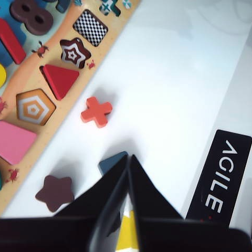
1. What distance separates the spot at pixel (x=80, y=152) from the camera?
around 27.0 cm
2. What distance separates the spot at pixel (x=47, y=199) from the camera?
around 24.3 cm
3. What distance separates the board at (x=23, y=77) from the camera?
around 25.4 cm
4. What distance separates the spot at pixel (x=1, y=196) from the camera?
around 23.4 cm
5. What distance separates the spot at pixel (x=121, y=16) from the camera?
around 32.5 cm
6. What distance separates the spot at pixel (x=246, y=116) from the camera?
around 36.0 cm
